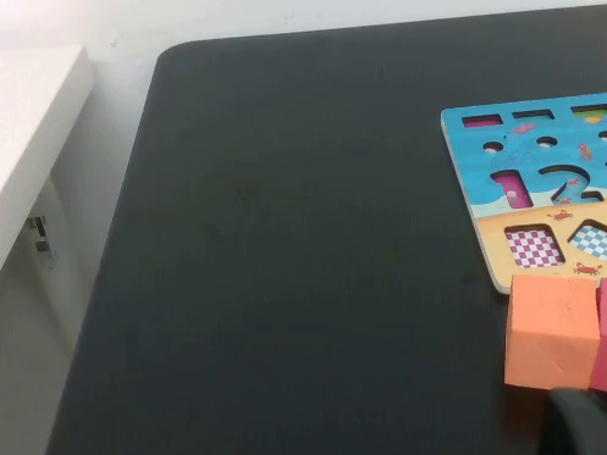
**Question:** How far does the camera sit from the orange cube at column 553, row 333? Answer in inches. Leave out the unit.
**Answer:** 12.5

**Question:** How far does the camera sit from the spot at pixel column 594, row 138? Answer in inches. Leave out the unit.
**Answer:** 19.5

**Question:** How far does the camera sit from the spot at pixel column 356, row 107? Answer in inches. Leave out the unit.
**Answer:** 21.9

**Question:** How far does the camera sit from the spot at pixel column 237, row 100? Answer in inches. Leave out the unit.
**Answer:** 22.9

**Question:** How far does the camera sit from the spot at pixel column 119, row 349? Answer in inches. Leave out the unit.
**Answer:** 14.7

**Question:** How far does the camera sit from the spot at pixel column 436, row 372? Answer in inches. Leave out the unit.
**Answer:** 13.7

